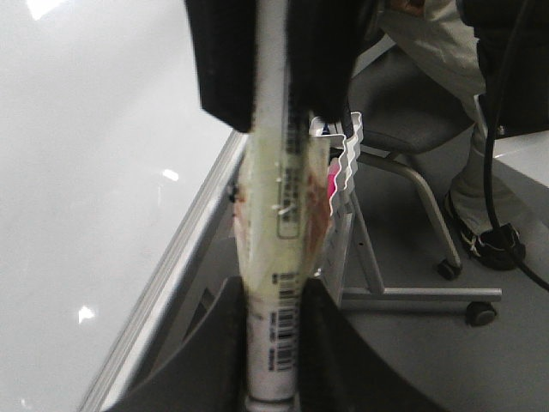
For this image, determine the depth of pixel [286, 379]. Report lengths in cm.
10.3 centimeters from the camera.
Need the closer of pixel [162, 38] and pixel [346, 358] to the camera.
Pixel [346, 358], by the look of it.
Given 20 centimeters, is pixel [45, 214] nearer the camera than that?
No
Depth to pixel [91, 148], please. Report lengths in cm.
30.8 centimeters or so.
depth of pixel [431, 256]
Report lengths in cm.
Pixel [431, 256] sits about 126.7 centimeters away.
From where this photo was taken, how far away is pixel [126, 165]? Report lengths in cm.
I'd estimate 31.6 centimeters.
